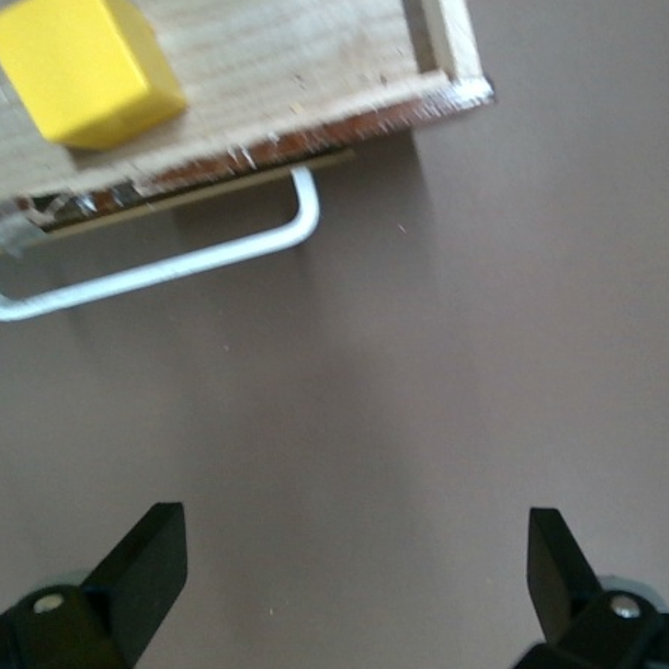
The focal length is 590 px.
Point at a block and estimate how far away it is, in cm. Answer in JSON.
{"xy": [80, 61], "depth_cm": 22.8}
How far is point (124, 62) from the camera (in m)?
0.229
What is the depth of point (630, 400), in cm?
43.4
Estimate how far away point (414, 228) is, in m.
0.411
